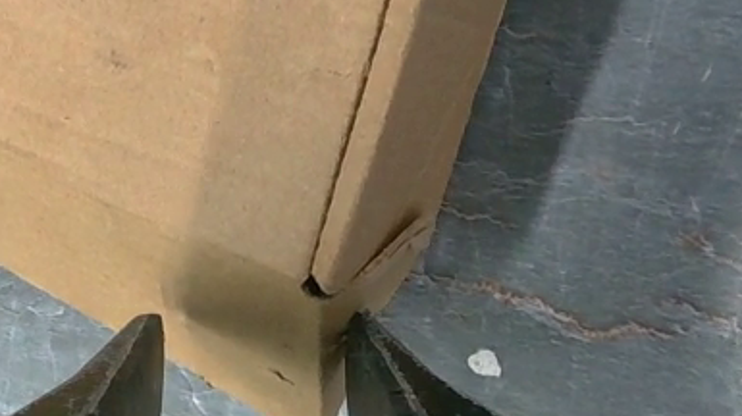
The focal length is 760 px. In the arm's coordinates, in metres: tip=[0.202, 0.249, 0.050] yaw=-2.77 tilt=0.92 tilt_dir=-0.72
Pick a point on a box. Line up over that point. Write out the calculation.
Box: pixel (157, 31)
Going straight down, the gripper lands at: (251, 336)
Offset right in the picture: about -0.009 m
Offset up in the picture: about 0.057 m
Picture right, in the arm's axes = (cos(yaw), sin(yaw)) = (cos(-2.77), sin(-2.77)) = (-0.932, -0.363)
Picture up, in the arm's axes = (-sin(yaw), cos(yaw)) = (0.363, -0.932)
Move = offset right * picture right + offset up * picture up = -0.009 * (-0.932, -0.363) + 0.057 * (0.363, -0.932) = (0.029, -0.050) m
New position = tip + move = (0.202, 0.249) + (0.029, -0.050) = (0.231, 0.199) m
Distance to move = sqrt(0.029^2 + (-0.050)^2) = 0.058 m
Lined up before the move (within 0.02 m)? 0.058 >= 0.02, so no
